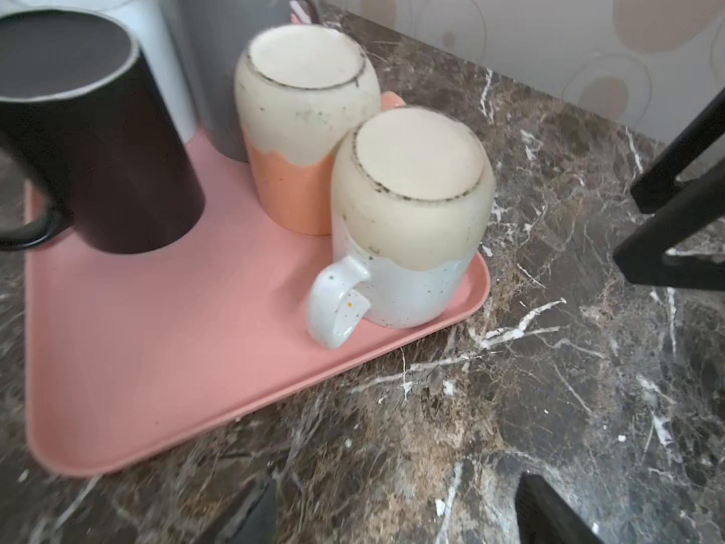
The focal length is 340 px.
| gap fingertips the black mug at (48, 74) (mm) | 226 |
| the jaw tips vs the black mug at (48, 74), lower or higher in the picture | lower |
